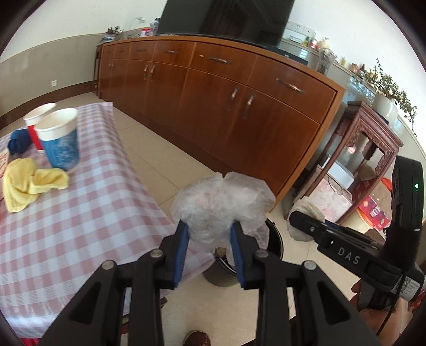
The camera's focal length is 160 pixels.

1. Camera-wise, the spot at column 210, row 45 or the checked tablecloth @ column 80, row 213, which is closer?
The checked tablecloth @ column 80, row 213.
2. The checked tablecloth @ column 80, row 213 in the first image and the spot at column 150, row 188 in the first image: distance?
Roughly 660 mm.
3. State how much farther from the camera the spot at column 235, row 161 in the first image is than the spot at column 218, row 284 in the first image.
Roughly 381 mm.
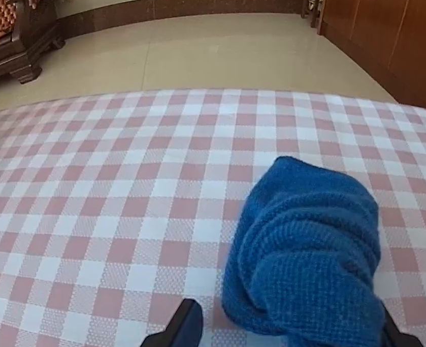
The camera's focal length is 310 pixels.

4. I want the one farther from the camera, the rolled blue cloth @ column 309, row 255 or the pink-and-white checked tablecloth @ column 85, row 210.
The pink-and-white checked tablecloth.
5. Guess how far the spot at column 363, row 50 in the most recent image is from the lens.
Roughly 1329 mm.
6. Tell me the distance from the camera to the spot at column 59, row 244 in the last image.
Roughly 157 mm.
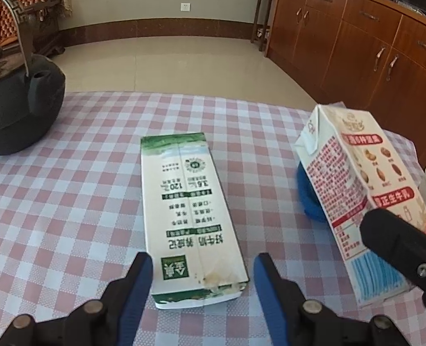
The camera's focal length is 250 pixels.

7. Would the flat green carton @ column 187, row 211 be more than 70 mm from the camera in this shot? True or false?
True.
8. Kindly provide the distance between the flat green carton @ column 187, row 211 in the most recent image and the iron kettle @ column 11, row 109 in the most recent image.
Roughly 197 mm.
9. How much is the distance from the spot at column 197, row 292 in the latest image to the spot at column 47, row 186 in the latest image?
Roughly 173 mm.
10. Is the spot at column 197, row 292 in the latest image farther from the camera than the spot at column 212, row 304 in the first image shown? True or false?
False.
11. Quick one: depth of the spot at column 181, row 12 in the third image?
Roughly 1967 mm.
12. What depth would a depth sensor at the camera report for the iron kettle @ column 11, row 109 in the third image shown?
Roughly 175 mm.
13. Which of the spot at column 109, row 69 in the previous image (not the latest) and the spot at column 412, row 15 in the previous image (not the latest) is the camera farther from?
The spot at column 109, row 69 in the previous image (not the latest).
